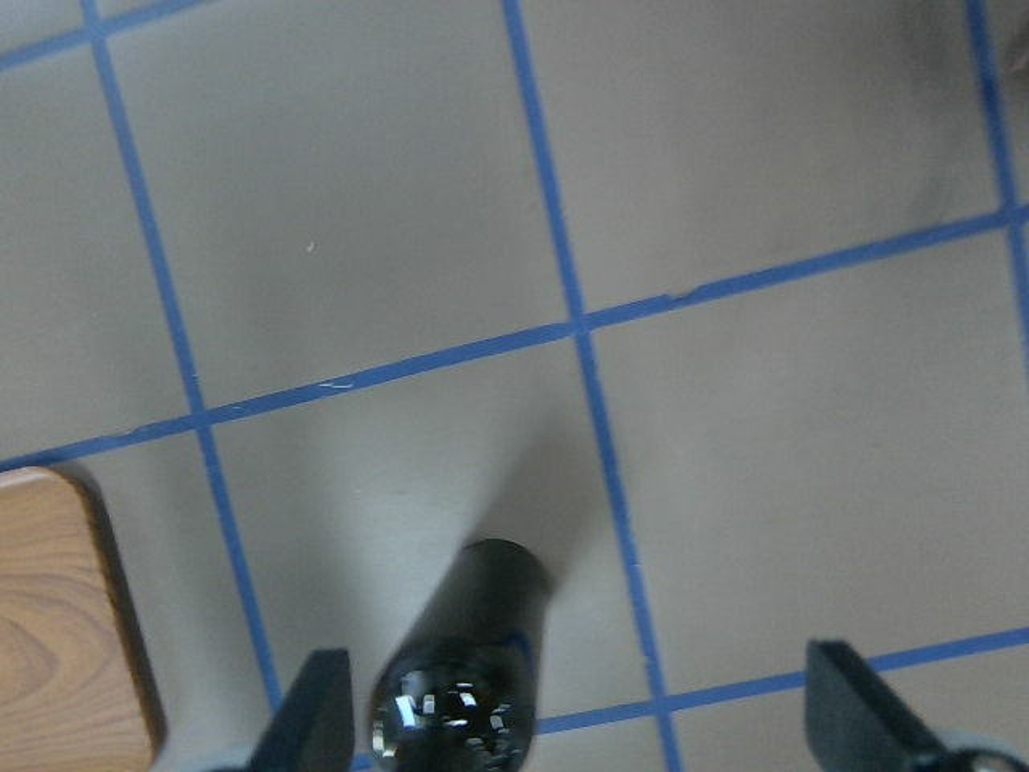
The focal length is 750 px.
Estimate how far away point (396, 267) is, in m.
0.446
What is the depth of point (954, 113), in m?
0.409
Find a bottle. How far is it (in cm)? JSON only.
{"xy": [455, 692], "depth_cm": 29.9}
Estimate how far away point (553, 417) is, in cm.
44.7
